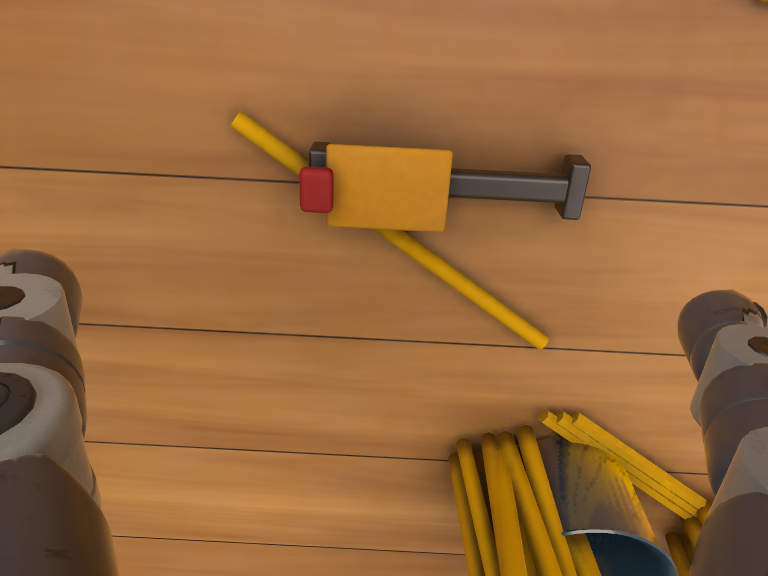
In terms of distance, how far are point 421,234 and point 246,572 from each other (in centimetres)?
33.2

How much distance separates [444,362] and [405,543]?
17.6 cm

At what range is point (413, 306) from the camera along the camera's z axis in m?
0.357

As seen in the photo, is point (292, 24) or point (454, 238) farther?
point (454, 238)

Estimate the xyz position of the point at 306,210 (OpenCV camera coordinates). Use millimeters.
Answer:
(-37, -37, 284)

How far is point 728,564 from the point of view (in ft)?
0.275

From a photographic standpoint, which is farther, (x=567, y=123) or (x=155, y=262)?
(x=155, y=262)

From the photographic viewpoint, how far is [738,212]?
0.323m

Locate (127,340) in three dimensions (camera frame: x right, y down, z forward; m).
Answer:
(-0.163, 0.033, 0.375)

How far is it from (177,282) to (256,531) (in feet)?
0.728

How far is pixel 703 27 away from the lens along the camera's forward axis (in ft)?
0.914

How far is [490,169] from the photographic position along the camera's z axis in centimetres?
31.5

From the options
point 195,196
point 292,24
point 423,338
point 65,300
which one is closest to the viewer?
point 65,300

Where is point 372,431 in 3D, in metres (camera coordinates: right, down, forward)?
(-0.008, 0.099, 0.406)

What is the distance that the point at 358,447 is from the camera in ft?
1.358

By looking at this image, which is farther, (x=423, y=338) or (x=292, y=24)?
(x=423, y=338)

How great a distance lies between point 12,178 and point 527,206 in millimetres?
284

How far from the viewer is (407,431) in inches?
15.97

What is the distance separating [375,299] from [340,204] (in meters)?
0.082

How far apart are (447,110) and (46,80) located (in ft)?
0.669

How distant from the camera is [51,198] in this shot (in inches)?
12.98

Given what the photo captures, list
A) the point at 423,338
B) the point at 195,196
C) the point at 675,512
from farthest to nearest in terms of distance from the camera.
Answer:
the point at 675,512 > the point at 423,338 > the point at 195,196

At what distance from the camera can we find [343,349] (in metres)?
0.374
